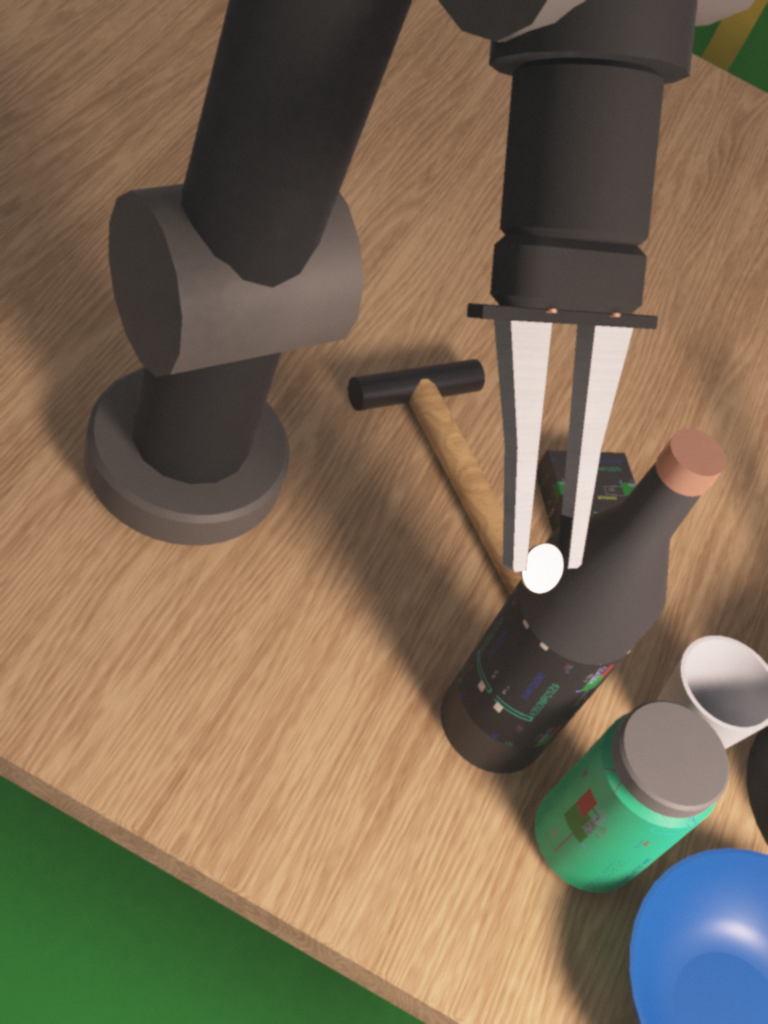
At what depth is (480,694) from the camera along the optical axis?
2.655 ft

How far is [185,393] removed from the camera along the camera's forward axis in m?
0.809

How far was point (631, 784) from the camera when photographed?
2.392ft

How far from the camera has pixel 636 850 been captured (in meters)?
0.763

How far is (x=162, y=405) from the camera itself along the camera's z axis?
82.9cm

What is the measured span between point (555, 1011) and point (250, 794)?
0.224 metres

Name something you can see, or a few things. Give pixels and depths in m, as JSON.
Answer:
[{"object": "coin", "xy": [542, 568], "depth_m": 0.576}, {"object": "jar", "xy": [632, 796], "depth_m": 0.736}]

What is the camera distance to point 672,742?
74.6 centimetres

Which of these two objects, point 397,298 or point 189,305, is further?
point 397,298

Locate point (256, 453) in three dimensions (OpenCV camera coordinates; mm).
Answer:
(-90, -41, 910)

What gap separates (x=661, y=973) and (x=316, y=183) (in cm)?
51.6

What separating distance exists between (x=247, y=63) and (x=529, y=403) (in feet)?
0.726

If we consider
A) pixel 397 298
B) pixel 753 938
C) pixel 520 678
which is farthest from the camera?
pixel 397 298

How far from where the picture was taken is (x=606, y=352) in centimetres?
56.5

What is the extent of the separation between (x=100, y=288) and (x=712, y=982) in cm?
66.3

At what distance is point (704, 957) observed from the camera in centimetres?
81.6

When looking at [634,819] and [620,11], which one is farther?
[634,819]

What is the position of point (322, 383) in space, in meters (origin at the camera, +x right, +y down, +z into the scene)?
(-0.048, -0.101, 1.014)
